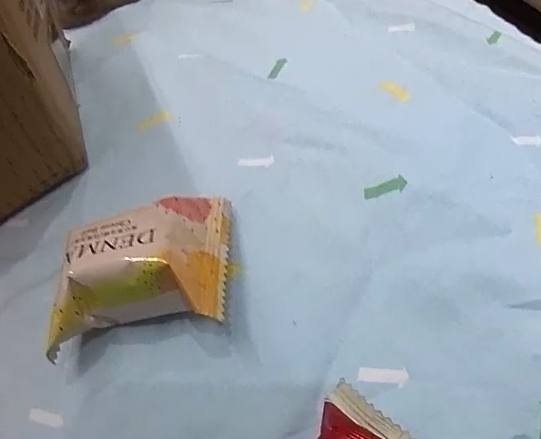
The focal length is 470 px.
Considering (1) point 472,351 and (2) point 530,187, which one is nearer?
(1) point 472,351

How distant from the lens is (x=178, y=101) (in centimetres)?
21.6

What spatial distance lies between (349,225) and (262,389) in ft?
0.201

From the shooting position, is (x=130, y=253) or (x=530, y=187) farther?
(x=530, y=187)

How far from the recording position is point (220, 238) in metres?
0.149

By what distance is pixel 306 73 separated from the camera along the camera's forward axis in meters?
0.212

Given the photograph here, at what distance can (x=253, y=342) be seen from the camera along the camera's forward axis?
0.136 metres

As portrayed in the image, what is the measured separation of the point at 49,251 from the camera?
17.6cm

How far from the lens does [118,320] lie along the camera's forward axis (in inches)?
5.48

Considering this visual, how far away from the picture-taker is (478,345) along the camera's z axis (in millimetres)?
122

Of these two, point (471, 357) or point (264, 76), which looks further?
point (264, 76)

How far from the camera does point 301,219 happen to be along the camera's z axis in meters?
0.160

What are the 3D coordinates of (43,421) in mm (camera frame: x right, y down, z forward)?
(-78, 60, 133)

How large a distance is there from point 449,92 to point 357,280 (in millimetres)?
103

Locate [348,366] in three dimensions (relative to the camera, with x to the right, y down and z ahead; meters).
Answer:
(0.022, 0.041, 0.126)

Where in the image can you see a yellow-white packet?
(141,271)

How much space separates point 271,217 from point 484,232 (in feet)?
0.236

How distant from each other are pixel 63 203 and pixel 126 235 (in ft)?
0.239
